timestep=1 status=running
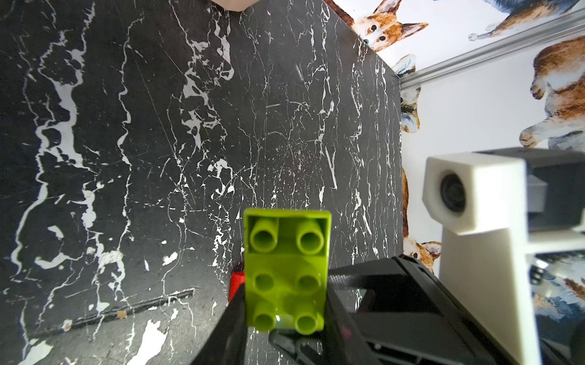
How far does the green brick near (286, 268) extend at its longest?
about 4.6 cm
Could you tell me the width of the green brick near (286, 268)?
about 3.3 cm
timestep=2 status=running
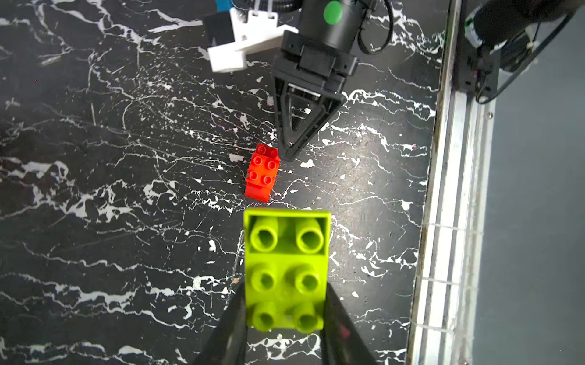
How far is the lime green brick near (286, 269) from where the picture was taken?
about 8.1 cm
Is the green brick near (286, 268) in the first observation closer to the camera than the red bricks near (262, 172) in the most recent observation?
yes
